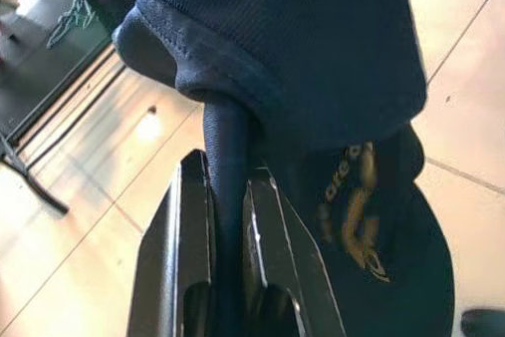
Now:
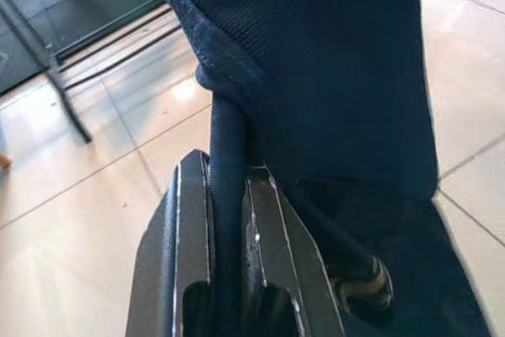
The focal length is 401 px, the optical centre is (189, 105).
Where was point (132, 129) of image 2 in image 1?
[104, 185]
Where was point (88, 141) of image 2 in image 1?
[64, 211]
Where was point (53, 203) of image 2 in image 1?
[48, 286]
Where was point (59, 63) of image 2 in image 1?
[13, 146]
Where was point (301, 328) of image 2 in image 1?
on the gripper
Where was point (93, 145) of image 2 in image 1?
[70, 214]
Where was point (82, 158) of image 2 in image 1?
[64, 230]
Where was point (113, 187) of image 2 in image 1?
[102, 249]
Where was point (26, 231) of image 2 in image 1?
[30, 324]
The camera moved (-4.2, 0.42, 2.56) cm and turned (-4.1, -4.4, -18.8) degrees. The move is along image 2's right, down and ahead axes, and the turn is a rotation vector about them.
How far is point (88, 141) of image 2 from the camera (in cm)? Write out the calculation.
Same point in image 1: (64, 211)
Lens distortion: small
Without the rotation = (64, 211) rotated by (4.1, 4.4, 18.8) degrees = (76, 140)
Parallax in x = 76 - 88 = -12 px
Pixels from centre = 76 - 189 = -113 px
Depth = (focal length * move right - pixels from centre * move ahead) / parallax = (401 * (-4.2) - (-113) * 2.56) / (-12) = (-1684.2 - (-289.28)) / (-12) = -1394.92 / (-12) = 116.2 cm
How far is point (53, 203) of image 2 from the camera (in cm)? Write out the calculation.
Same point in image 1: (48, 286)
Lens distortion: small
Without the rotation = (48, 286) rotated by (4.1, 4.4, 18.8) degrees = (41, 202)
Parallax in x = 41 - 53 = -12 px
Pixels from centre = 41 - 189 = -148 px
Depth = (focal length * move right - pixels from centre * move ahead) / parallax = (401 * (-4.2) - (-148) * 2.56) / (-12) = (-1684.2 - (-378.88)) / (-12) = -1305.32 / (-12) = 108.8 cm
